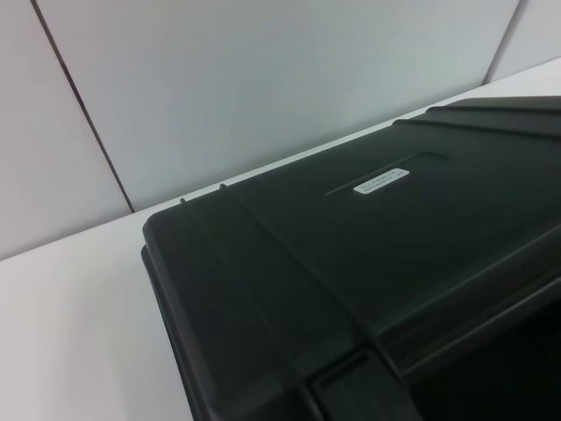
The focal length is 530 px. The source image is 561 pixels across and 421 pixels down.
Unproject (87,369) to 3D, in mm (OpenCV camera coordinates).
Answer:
(-123, 97, 346)

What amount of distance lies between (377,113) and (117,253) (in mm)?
283

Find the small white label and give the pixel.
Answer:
(382, 180)

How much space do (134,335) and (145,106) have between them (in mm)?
161

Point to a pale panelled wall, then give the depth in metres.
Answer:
[262,89], 0.432 metres

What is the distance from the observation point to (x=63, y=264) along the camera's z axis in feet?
1.391

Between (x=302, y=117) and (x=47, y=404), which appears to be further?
(x=302, y=117)

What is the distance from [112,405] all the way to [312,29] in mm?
300

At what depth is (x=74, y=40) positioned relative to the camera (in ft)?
1.073

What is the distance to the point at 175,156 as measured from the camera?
0.439 metres

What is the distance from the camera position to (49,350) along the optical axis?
1.172ft

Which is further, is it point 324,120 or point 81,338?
point 324,120

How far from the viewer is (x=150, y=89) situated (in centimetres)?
37.8

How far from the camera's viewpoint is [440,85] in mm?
556

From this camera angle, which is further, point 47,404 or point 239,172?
point 239,172

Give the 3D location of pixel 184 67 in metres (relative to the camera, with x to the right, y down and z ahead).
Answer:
(-0.067, -0.106, 0.379)

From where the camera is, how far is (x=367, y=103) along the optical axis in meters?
0.516

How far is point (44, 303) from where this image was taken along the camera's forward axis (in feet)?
1.283

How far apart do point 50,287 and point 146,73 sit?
0.573 feet

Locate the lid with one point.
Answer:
(368, 264)
